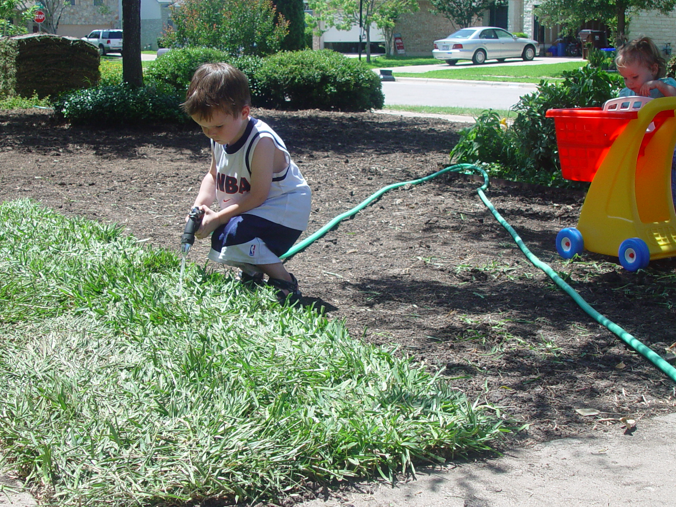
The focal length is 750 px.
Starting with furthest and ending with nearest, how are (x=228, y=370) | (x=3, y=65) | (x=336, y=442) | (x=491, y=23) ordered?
(x=491, y=23) > (x=3, y=65) > (x=228, y=370) > (x=336, y=442)

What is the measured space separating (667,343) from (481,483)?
154cm

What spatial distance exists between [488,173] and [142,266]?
4.11 meters

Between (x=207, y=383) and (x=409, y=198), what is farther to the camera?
(x=409, y=198)

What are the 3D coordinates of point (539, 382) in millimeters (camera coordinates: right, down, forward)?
(815, 521, 3058)

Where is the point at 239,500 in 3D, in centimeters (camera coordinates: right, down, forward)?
(-29, 73, 224)

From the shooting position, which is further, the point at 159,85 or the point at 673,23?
the point at 673,23

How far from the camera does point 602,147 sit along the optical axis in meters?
4.48

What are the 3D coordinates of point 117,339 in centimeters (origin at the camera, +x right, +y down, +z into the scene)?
(-95, 37, 324)

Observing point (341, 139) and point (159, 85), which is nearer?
point (341, 139)

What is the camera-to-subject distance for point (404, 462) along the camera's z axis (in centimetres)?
241

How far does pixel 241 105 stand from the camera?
3.67 meters

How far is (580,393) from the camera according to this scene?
2984 millimetres

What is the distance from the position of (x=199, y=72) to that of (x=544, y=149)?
4.10 meters

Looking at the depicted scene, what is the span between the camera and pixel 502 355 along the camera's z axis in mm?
3304

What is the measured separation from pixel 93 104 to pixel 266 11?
7.87 metres

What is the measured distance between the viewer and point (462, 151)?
7.69m

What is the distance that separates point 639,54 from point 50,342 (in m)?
3.60

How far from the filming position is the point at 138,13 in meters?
11.9

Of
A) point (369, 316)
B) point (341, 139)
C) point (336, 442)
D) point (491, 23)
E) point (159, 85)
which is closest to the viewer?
point (336, 442)

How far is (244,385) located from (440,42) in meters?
32.4

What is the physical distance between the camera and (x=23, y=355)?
3108mm

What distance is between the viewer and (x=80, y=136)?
33.2ft
